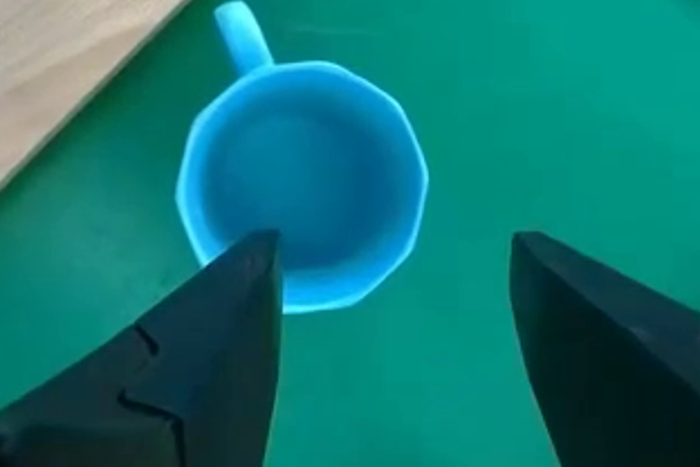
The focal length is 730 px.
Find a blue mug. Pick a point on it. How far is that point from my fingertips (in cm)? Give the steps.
Where the fingertips would meet: pixel (419, 266), depth ≈ 10.9 cm
Blue mug: pixel (304, 185), depth ≈ 34.8 cm
Ahead = object depth - fingertip depth = 34.8 - 10.9 = 23.9 cm
Right of the fingertips ≈ -3.2 cm
Down from the fingertips ≈ 0.2 cm
Distance = √(ahead² + right² + down²) = √(23.9² + (-3.2)² + 0.2²) = 24.1 cm
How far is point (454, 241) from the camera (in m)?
0.367
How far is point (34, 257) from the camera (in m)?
0.335
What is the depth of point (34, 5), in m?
0.298
